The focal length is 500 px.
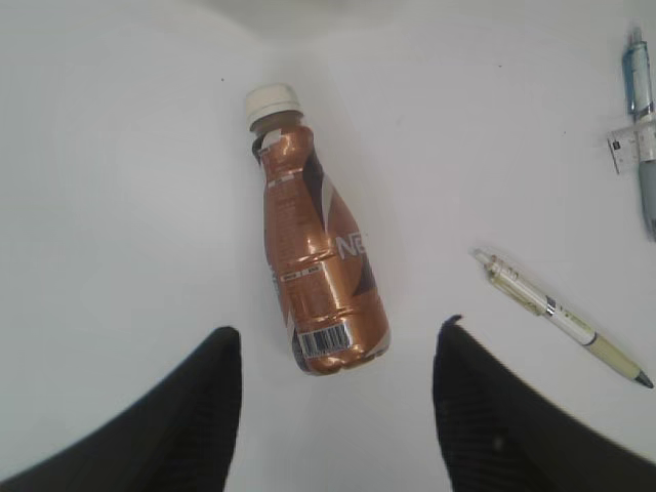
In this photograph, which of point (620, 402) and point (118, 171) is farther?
point (620, 402)

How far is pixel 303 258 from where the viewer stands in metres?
0.270

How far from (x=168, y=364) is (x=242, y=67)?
0.631ft

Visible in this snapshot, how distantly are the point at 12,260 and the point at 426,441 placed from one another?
278mm

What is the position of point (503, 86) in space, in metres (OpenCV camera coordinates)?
(0.119, -0.097, 0.345)

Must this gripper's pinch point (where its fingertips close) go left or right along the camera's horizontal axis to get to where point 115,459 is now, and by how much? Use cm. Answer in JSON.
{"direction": "left", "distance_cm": 3.1}

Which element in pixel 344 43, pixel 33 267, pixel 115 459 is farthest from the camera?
pixel 344 43

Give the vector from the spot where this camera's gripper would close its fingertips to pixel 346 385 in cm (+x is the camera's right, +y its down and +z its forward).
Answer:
(1.0, 6.8, 20.0)

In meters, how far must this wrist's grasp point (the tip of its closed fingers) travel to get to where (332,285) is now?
0.147

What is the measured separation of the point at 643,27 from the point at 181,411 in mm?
407

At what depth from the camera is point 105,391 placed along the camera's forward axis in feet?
1.001

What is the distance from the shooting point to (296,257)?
10.66 inches

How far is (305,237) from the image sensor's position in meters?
0.270

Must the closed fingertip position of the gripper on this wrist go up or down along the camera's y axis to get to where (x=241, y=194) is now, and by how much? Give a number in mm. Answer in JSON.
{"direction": "up", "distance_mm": 54}

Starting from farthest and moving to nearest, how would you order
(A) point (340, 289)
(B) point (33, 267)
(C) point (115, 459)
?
1. (B) point (33, 267)
2. (A) point (340, 289)
3. (C) point (115, 459)

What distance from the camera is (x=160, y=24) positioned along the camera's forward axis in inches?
12.66

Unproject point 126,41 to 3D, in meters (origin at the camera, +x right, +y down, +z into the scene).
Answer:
(-0.126, -0.118, 0.319)

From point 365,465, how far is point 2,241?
0.852ft

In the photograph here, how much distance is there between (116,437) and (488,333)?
0.295 m

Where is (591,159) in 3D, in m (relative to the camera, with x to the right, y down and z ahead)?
(0.180, -0.048, 0.348)

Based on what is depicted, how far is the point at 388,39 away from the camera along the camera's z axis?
33.8 cm

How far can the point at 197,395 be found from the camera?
87 mm

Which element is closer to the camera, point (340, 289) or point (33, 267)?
point (340, 289)

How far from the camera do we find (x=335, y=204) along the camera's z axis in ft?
0.924

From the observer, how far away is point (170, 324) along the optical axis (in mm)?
312

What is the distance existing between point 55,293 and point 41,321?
1.8 centimetres

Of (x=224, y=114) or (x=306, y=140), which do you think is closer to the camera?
(x=306, y=140)
